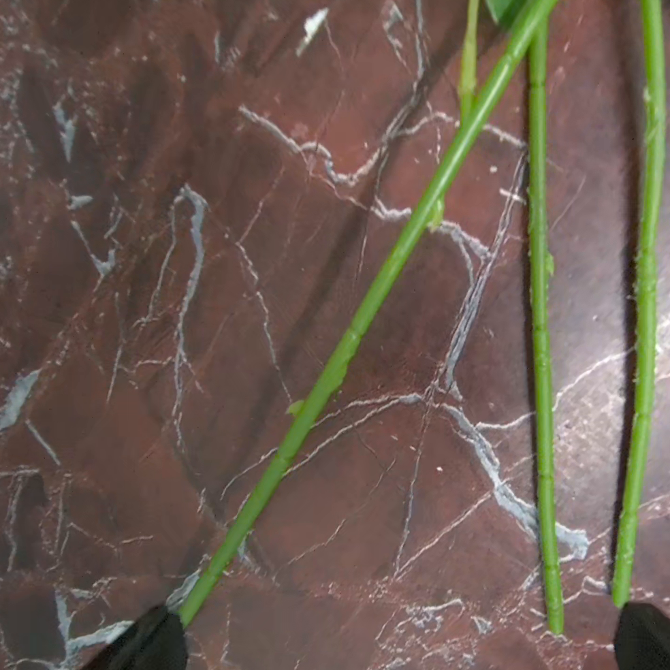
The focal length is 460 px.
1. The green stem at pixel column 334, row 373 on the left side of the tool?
yes
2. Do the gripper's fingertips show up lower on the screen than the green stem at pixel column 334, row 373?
Yes.
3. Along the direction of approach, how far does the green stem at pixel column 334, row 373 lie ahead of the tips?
Around 8.7cm forward.
